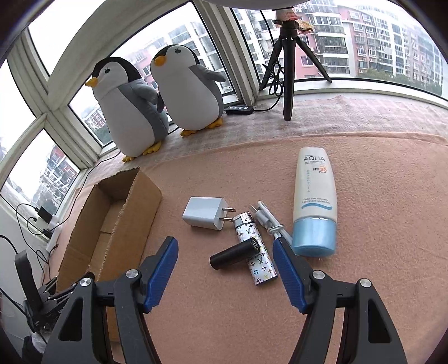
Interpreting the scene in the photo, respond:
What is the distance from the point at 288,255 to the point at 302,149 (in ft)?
0.549

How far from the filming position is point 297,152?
23.2 cm

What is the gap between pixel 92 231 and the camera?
272 millimetres

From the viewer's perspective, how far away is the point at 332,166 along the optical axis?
19.7 cm

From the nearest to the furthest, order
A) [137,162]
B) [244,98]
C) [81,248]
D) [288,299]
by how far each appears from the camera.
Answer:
1. [288,299]
2. [81,248]
3. [244,98]
4. [137,162]

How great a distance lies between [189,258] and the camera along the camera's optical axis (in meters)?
0.194

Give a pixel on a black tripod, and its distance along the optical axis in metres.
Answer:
(289, 64), 0.223 metres

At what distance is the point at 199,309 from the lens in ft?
0.500

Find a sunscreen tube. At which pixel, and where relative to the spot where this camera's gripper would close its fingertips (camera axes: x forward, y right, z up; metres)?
[315,199], offset (0.022, 0.086, 0.032)

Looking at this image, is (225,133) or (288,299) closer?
(288,299)

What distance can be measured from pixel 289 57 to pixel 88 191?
0.678 metres

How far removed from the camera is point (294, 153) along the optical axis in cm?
23.3

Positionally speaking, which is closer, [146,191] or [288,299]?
[288,299]

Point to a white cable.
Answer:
(270, 221)

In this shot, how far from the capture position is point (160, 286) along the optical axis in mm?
75

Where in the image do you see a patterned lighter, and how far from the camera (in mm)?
(256,258), 158 mm

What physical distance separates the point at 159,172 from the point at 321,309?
1.111 feet

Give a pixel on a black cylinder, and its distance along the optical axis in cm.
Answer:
(235, 255), 15.7 cm

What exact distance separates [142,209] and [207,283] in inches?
5.47

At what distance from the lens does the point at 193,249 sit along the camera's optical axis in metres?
0.201

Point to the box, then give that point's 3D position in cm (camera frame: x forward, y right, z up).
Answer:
(112, 213), at (30.5, -23.5, -4.0)

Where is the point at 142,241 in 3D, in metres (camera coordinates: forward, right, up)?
(0.221, -0.119, -0.067)

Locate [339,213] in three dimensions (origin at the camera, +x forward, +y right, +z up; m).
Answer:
(0.159, 0.126, -0.021)
